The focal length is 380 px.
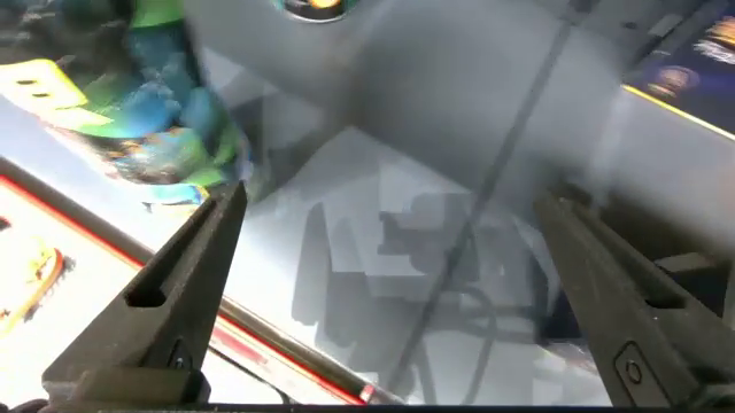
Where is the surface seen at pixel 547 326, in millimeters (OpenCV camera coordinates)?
(100, 67, 205)

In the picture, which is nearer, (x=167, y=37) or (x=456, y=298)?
(x=167, y=37)

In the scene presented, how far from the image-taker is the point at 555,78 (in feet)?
0.864

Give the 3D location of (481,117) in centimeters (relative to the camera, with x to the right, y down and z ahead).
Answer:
(7.8, -5.9, 25.1)

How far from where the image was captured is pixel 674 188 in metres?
0.242

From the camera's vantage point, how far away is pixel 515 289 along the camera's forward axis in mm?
211

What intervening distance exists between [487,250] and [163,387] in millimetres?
189

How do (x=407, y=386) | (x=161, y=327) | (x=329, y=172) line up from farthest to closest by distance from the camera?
1. (x=329, y=172)
2. (x=407, y=386)
3. (x=161, y=327)

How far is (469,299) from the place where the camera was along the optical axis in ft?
0.680

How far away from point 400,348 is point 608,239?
0.419 feet

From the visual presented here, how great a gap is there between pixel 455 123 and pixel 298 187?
11.2 cm

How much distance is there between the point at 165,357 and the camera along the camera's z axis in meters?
0.072

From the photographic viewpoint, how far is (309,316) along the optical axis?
0.647 feet

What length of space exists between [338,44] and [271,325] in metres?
0.194

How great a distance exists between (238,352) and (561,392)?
170 millimetres

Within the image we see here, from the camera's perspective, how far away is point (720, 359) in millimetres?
65

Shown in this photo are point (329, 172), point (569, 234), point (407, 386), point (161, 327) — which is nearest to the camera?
point (161, 327)

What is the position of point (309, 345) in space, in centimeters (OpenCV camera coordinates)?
(-2.9, 7.2, 19.2)

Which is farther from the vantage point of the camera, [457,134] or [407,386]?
[457,134]

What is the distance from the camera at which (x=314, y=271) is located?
206 millimetres

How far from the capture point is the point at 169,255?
8.8 cm

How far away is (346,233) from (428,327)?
6.9 cm

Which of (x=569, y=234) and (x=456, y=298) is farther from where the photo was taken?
(x=456, y=298)
